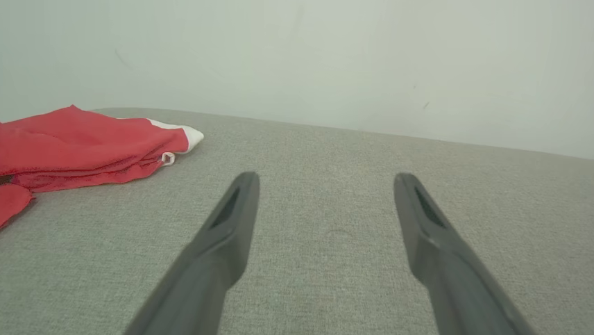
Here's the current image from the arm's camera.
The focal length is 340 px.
deeper object, the spot at pixel x=422, y=65 vs the spot at pixel x=142, y=163	the spot at pixel x=422, y=65
viewer distance to the spot at pixel x=97, y=159	12 inches
closer to viewer the spot at pixel x=513, y=251 vs the spot at pixel x=42, y=67	the spot at pixel x=513, y=251
measured depth of the spot at pixel x=426, y=123	26 inches
Euclidean distance the spot at pixel x=513, y=251 to the spot at pixel x=426, y=123	17 inches
3D dist the spot at pixel x=142, y=163 to the spot at pixel x=171, y=47	14 inches
range to the spot at pixel x=171, y=47	24 inches
